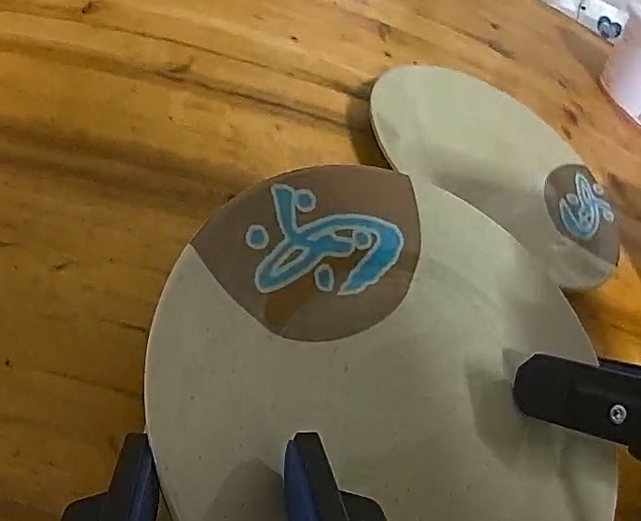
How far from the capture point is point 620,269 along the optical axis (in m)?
0.30

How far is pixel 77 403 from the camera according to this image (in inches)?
5.82

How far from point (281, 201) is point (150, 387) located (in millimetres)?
68

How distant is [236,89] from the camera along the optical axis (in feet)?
0.85

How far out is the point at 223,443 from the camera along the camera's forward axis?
0.389 ft

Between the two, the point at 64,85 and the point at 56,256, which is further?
the point at 64,85

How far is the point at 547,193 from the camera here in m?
0.29

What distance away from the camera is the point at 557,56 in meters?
0.48

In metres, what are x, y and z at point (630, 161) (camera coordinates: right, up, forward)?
(0.246, 0.080, 0.400)

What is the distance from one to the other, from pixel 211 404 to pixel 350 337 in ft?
0.17

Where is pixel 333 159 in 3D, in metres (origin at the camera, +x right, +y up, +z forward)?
(0.006, 0.044, 0.252)

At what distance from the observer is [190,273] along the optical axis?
0.14 m

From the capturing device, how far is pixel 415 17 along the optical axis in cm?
39.8

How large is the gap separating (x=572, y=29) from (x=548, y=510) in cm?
59.8

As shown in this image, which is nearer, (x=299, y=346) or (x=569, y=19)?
(x=299, y=346)

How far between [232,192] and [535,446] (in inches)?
5.58

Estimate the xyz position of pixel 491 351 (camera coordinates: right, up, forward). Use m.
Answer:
(0.056, -0.028, 0.177)

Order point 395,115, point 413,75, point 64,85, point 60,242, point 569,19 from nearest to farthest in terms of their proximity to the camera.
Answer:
point 60,242, point 64,85, point 395,115, point 413,75, point 569,19

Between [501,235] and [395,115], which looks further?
[395,115]

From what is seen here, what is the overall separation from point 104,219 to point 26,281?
1.45 inches

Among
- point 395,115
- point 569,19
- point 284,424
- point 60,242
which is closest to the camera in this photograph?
point 284,424

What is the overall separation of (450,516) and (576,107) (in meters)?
0.38

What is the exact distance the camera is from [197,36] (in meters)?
0.28
